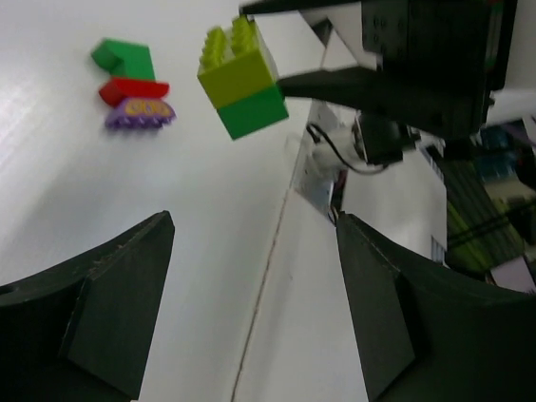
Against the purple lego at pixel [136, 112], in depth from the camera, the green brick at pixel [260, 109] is closer.
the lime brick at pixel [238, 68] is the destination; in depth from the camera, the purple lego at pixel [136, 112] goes closer
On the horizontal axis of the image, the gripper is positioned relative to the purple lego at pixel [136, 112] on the right.
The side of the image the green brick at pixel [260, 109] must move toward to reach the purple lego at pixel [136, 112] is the left.
